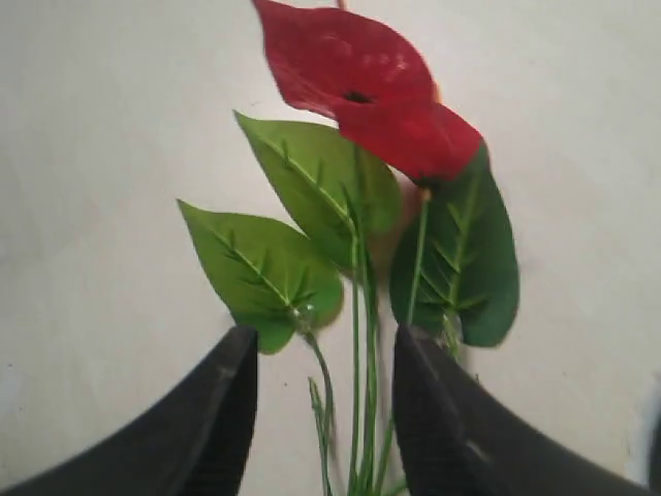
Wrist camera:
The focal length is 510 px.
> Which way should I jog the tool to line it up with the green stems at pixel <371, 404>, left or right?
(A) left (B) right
(B) right
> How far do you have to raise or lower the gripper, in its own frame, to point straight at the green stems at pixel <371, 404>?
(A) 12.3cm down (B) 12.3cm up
(A) 12.3cm down
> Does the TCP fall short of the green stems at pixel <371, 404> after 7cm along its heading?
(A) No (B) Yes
(B) Yes
